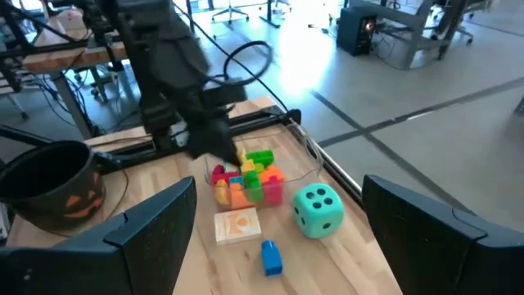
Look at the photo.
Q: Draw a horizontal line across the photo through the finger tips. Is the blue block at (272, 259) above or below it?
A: Below
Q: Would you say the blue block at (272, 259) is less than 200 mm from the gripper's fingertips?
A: No
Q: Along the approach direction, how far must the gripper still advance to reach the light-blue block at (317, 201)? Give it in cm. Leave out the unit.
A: 35.5
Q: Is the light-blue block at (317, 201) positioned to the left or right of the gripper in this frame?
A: right
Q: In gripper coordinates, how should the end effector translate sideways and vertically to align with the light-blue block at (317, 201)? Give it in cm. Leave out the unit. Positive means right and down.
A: 9.9, 23.2
